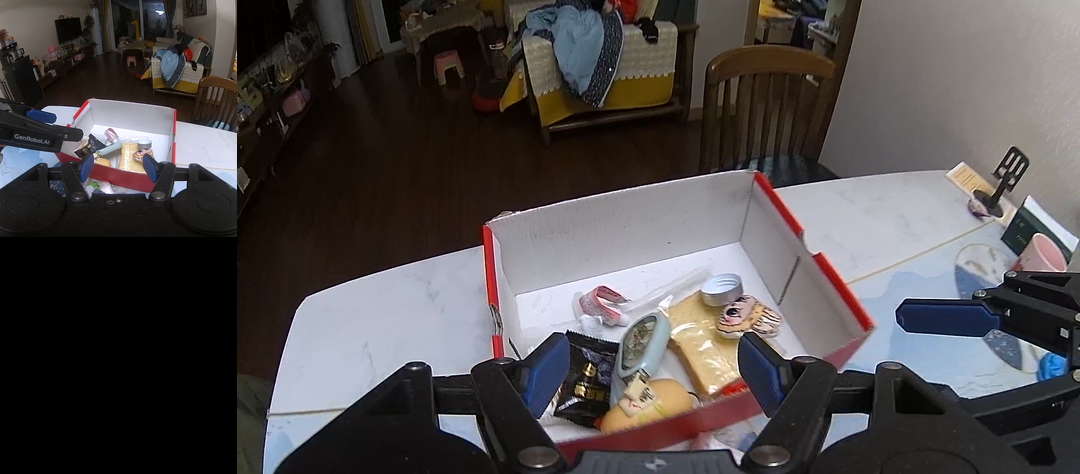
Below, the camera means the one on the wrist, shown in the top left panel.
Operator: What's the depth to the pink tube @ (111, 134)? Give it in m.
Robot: 0.436 meters
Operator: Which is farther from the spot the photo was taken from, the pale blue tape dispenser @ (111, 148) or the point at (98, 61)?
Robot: the point at (98, 61)
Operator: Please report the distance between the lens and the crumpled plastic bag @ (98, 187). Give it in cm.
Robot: 27.1 centimeters
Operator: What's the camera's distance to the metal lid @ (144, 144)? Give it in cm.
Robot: 34.1 centimeters
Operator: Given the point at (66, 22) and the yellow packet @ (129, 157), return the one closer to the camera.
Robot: the yellow packet @ (129, 157)
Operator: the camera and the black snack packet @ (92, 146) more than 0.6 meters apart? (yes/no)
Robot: no
